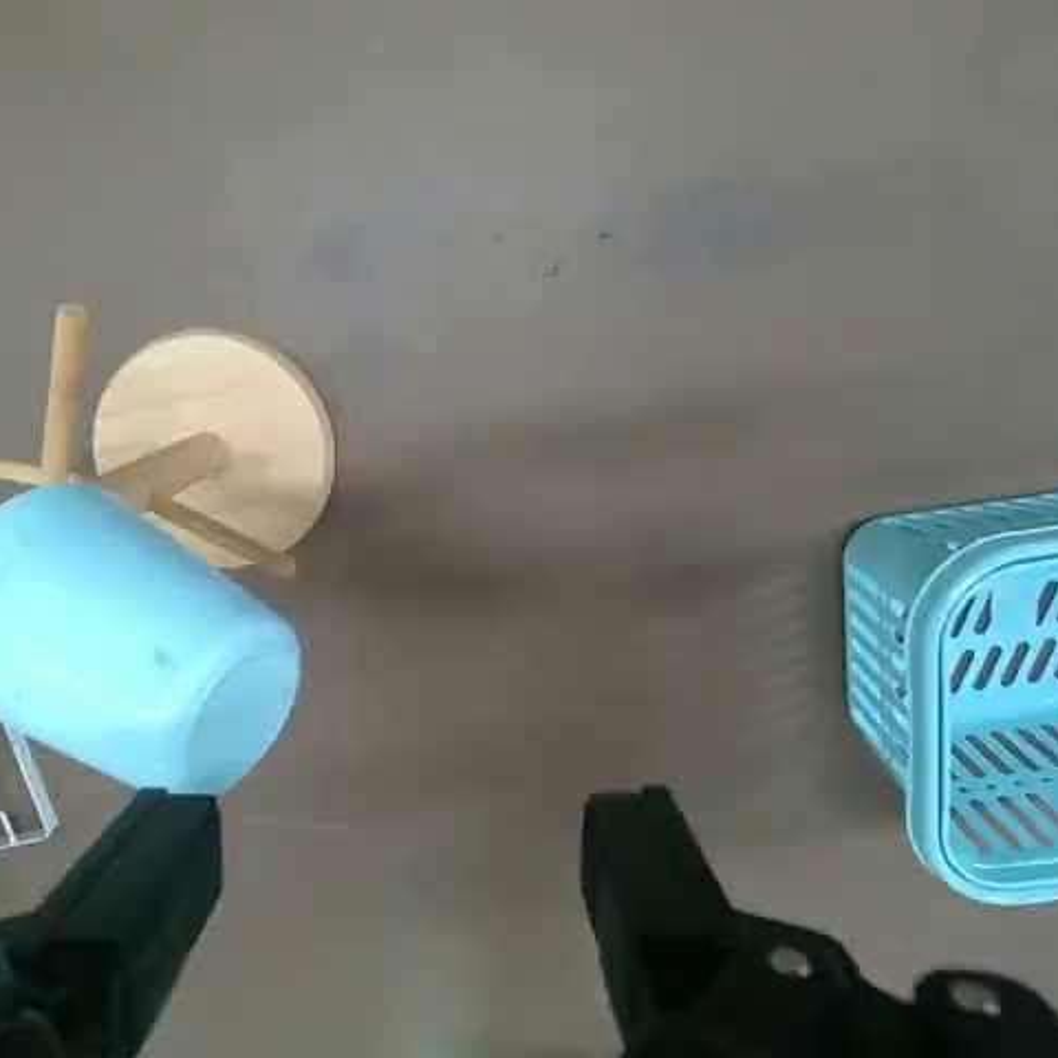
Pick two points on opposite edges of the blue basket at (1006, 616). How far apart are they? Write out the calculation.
Real size ≈ 24.2 cm
Opposite edges: (1001, 501), (1001, 902)
Apparent size = 902 - 501 = 401 px
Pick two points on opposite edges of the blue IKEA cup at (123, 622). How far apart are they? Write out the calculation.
Real size ≈ 6.6 cm
Opposite edges: (61, 749), (167, 533)
Apparent size = sqrt((167 - 61)^2 + (749 - 533)^2) = 241 px
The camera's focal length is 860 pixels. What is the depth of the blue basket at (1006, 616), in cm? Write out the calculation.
Depth = focal length * real size / apparent size = 860 * 24.2 / 401 = 51.9 cm
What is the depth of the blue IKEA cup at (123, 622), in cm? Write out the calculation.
Depth = focal length * real size / apparent size = 860 * 6.6 / 241 = 23.6 cm
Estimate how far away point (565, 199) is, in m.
0.504
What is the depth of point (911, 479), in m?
0.545
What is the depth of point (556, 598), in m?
0.567
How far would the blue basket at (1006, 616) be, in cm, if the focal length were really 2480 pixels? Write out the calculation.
Depth = focal length * real size / apparent size = 2480 * 24.2 / 401 = 149.7 cm
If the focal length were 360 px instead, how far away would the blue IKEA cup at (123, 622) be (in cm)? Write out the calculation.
Depth = focal length * real size / apparent size = 360 * 6.6 / 241 = 9.9 cm
